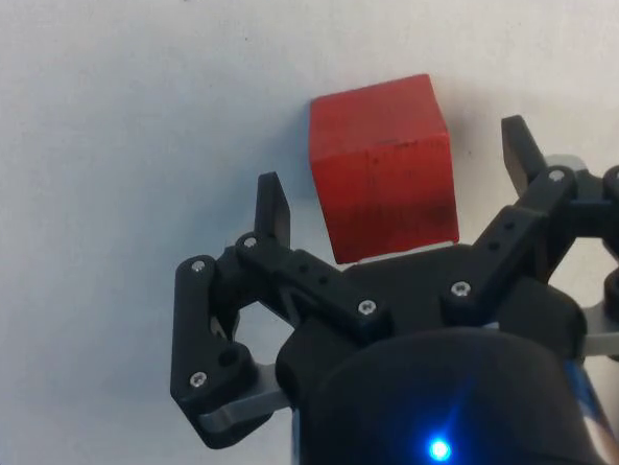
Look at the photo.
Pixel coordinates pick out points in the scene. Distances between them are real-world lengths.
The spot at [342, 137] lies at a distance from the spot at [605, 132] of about 12.0 cm.
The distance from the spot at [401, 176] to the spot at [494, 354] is 11.4 cm.
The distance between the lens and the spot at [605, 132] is 26.8 cm.
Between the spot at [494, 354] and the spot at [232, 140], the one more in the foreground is the spot at [494, 354].
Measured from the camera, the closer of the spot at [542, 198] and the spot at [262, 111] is the spot at [542, 198].
